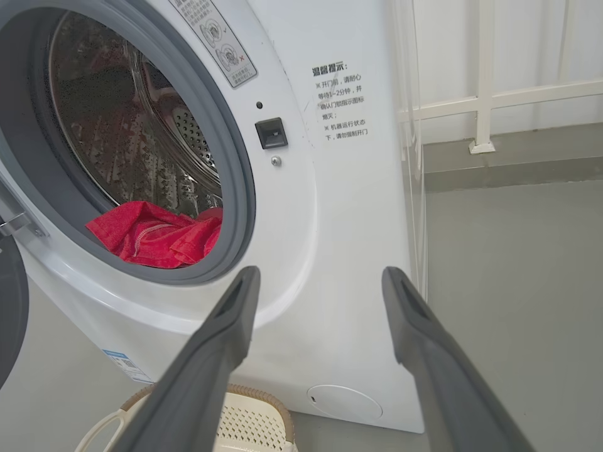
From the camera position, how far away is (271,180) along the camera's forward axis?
257mm

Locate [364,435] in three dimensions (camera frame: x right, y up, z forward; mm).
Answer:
(90, -302, 434)

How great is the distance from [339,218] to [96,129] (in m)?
0.469

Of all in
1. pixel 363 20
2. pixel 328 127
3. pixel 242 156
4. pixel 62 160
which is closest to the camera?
pixel 363 20

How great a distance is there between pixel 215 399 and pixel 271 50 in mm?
198

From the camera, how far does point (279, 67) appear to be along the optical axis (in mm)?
199

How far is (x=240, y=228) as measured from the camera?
0.975 ft

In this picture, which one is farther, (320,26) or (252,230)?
(252,230)

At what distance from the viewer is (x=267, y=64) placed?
20.2 cm

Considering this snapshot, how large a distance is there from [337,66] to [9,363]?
537 mm

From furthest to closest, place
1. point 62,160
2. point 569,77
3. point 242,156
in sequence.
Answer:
point 569,77
point 62,160
point 242,156

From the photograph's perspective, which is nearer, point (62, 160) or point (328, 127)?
point (328, 127)

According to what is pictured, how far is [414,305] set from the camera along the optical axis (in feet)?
0.267

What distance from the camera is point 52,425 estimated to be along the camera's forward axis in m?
0.601

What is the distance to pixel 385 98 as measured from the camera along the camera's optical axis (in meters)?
0.178

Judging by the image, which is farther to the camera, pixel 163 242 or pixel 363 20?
pixel 163 242

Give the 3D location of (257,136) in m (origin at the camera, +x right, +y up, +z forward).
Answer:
(-0.033, 0.068, 0.237)

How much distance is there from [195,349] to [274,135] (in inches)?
7.41

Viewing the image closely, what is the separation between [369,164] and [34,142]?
1.306 feet

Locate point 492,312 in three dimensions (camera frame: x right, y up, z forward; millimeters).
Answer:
(348, -160, 547)

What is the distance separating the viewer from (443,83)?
0.854 meters

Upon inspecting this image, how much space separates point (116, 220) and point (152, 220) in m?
0.047

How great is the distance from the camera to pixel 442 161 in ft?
3.019
